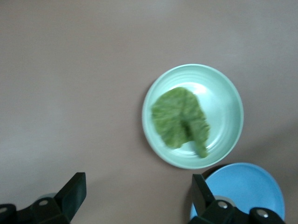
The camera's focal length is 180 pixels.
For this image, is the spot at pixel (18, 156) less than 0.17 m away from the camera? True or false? False.
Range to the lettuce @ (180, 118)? 34.1 cm.
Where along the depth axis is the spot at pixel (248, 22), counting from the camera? 39.3 cm.
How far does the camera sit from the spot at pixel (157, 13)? 36.4 cm.
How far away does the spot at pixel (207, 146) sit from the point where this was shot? 35.2 cm.
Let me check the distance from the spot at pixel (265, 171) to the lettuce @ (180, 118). 20.1 cm.
